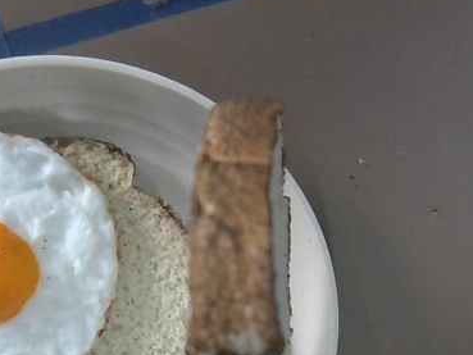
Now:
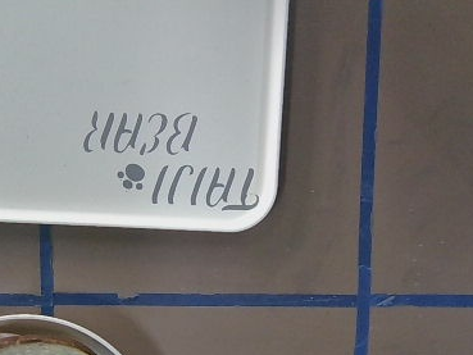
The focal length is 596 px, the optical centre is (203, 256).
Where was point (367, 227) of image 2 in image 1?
out of view
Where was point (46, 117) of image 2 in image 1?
out of view
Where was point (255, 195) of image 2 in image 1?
out of view
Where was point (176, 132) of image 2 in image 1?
out of view
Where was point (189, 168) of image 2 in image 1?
out of view
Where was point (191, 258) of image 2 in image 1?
out of view
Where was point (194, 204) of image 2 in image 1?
out of view
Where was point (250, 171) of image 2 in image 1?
out of view
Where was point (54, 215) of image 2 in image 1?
out of view
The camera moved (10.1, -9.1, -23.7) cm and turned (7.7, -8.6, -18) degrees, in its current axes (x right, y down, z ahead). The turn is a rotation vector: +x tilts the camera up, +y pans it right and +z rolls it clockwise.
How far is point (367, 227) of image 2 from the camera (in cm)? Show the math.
Same point in image 1: out of view, so can't triangulate
Depth: about 45.3 cm
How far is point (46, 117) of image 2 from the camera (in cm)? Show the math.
Same point in image 1: out of view, so can't triangulate
Depth: about 44.3 cm
